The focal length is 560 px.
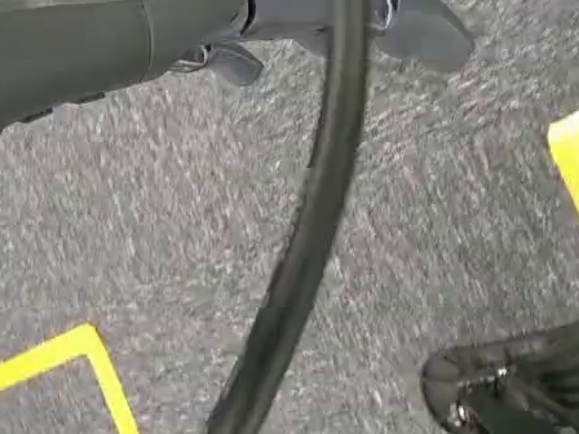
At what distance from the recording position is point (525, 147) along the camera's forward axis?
42.0cm

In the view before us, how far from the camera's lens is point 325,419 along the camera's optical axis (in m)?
0.506

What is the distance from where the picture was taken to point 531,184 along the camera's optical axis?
416 mm

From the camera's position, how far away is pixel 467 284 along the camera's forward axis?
0.443 m

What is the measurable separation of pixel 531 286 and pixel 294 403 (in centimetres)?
24.1

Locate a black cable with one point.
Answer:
(317, 198)

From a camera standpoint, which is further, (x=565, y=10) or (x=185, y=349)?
(x=185, y=349)

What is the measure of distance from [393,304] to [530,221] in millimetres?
134

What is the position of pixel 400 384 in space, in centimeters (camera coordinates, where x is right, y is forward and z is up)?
(9.4, 47.2, -14.2)

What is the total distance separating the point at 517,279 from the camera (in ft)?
1.381

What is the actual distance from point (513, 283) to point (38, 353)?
0.553 m

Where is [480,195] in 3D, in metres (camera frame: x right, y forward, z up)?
(0.154, 0.438, 0.017)

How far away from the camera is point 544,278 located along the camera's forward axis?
41.1 centimetres

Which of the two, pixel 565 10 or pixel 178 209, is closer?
pixel 565 10

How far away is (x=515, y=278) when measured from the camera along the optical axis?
422 mm

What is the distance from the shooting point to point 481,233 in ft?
1.434

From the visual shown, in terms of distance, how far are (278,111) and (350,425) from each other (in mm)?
293
